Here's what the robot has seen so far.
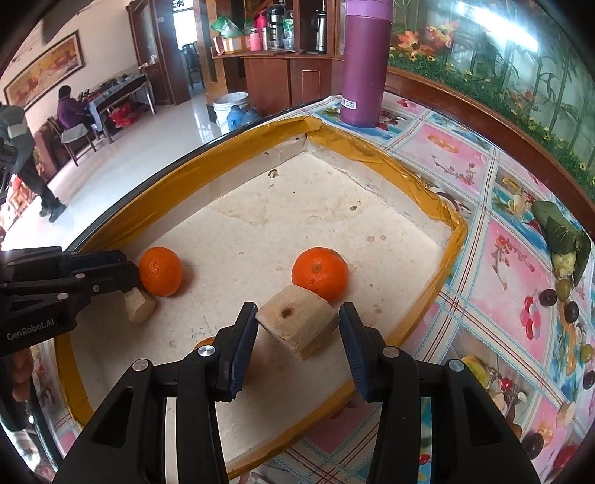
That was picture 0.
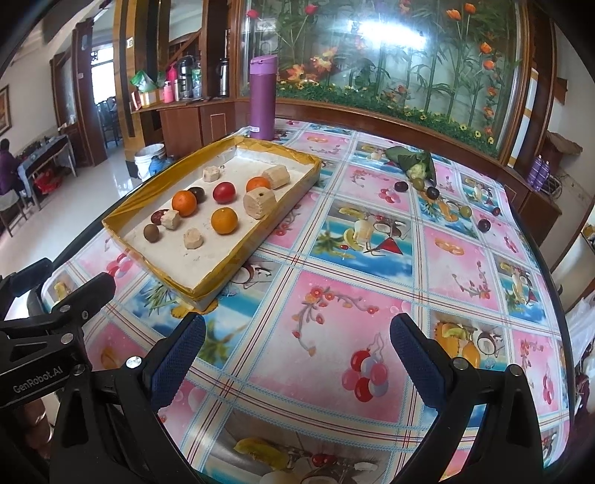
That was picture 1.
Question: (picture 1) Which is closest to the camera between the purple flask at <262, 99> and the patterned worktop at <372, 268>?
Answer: The patterned worktop.

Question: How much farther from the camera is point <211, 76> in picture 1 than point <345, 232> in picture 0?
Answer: 1.014 m.

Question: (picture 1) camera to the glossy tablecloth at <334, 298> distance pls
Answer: 0.216 m.

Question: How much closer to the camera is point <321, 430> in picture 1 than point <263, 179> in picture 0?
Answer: 0.089 m.

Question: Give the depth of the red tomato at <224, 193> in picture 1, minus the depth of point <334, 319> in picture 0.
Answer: 0.192 m.

